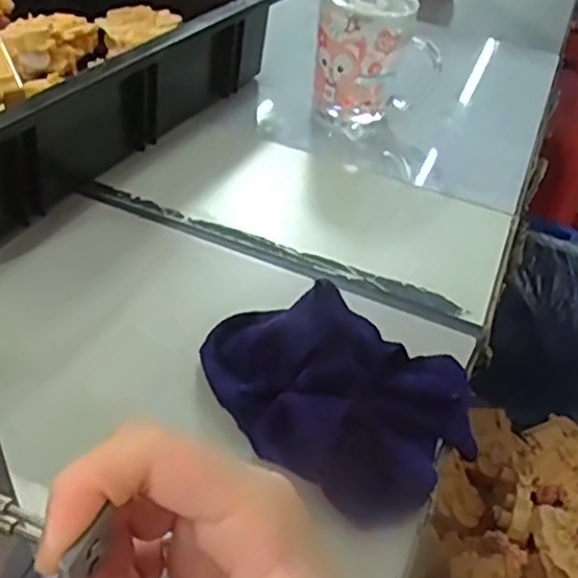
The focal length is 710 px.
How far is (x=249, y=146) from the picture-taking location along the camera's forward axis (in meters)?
0.655

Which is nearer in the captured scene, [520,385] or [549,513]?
[549,513]

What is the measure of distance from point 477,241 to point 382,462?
264 mm

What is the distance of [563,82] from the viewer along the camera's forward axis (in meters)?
1.559

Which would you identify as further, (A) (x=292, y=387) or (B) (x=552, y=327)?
(B) (x=552, y=327)

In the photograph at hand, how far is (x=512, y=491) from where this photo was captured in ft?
2.306

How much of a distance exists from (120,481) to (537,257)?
2.240 feet

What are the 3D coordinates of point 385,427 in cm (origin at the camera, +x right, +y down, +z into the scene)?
(4.9, 7.1, 36.1)

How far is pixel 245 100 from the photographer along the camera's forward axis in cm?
66.5

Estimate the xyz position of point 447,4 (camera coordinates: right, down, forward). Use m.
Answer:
(0.221, -0.396, 0.979)

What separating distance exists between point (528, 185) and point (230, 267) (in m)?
0.310

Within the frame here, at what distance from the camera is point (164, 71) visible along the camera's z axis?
0.630 m

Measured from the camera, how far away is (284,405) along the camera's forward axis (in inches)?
14.46

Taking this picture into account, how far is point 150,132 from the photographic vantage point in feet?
1.821

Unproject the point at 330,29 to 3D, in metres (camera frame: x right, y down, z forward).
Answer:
(0.036, -0.225, 0.608)

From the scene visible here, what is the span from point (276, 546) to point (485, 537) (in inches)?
20.95

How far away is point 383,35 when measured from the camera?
1.949ft

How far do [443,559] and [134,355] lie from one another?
0.361 m

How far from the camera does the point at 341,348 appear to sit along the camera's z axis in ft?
1.205

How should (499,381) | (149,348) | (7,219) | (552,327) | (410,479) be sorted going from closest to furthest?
(410,479) → (149,348) → (7,219) → (552,327) → (499,381)

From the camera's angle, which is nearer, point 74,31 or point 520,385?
point 74,31

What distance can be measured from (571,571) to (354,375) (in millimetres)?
377

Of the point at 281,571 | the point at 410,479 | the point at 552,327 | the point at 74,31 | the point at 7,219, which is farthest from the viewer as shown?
the point at 552,327
